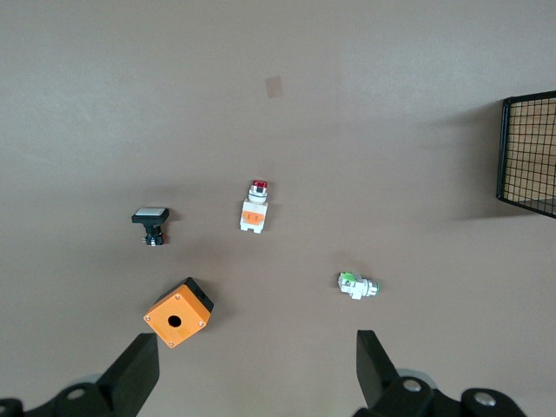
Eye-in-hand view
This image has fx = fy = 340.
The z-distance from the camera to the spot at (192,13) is 0.48 m.
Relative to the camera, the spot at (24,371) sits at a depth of 0.64 m.
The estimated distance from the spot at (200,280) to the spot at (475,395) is 0.53 m.
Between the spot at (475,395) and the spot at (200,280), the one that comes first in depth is the spot at (475,395).
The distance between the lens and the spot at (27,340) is 0.63 m.
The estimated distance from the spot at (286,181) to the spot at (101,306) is 0.41 m.
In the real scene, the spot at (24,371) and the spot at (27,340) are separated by 0.07 m, point to point.
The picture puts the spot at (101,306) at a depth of 0.61 m.
